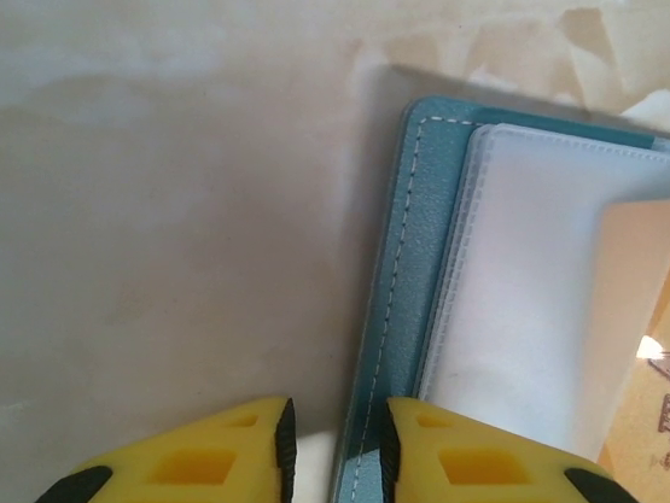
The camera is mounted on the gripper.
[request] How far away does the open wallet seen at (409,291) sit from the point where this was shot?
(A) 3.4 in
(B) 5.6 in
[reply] A
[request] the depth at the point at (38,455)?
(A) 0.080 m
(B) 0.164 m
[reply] A
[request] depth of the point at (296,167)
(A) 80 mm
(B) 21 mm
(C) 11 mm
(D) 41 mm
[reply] A
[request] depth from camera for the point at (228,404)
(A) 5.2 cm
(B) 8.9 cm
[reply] B
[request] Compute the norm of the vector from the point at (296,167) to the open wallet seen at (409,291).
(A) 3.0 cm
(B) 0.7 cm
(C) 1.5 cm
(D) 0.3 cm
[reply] A
